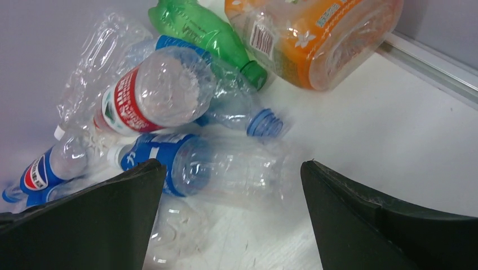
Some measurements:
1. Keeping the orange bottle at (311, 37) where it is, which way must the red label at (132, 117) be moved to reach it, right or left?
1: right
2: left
1
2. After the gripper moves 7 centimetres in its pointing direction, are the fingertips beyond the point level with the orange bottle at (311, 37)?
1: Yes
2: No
2
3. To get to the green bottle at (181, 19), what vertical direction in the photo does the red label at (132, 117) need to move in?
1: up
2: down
1
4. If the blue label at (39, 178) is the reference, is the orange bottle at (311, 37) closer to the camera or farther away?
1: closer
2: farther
1
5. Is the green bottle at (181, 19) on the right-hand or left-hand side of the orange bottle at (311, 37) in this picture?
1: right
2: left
2
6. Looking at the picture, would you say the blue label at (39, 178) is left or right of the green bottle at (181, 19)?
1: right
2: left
2
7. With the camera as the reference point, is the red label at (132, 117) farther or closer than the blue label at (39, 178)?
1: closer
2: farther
1
